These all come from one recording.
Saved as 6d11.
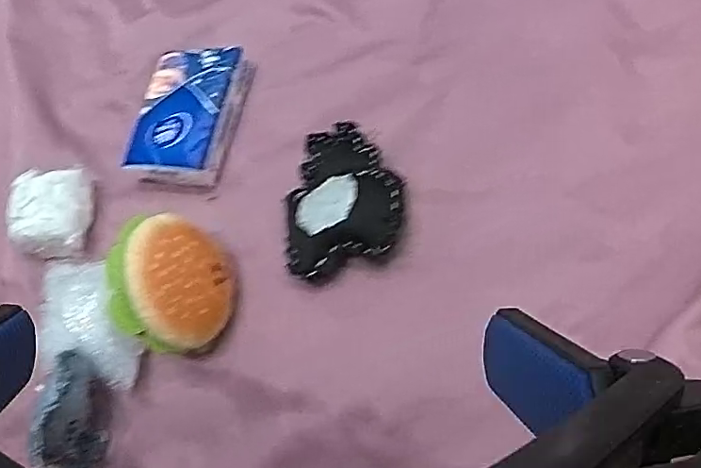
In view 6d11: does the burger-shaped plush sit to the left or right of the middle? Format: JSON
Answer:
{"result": "left"}
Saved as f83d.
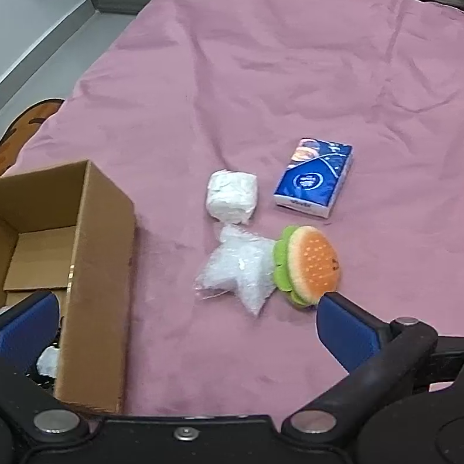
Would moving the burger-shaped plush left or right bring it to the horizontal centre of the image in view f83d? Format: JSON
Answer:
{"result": "left"}
